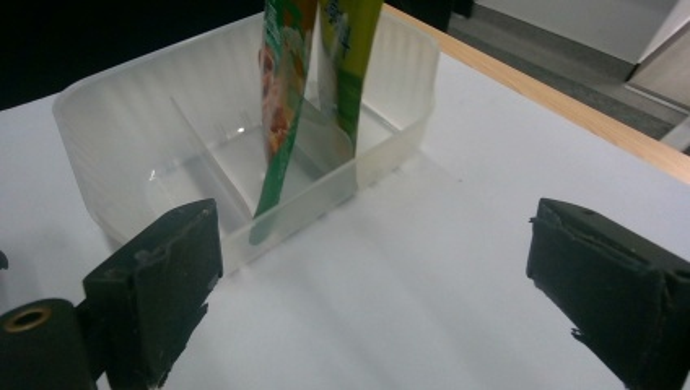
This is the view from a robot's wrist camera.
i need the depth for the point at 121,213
The point at 121,213 sits about 21.3 cm away.
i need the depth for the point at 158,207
The point at 158,207 sits about 28.1 cm away.
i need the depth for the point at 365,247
The point at 365,247 sits about 25.2 cm away.
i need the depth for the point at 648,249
The point at 648,249 sits about 6.6 cm away.
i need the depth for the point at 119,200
The point at 119,200 sits about 23.1 cm away.
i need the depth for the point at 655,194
The point at 655,194 sits about 26.8 cm away.
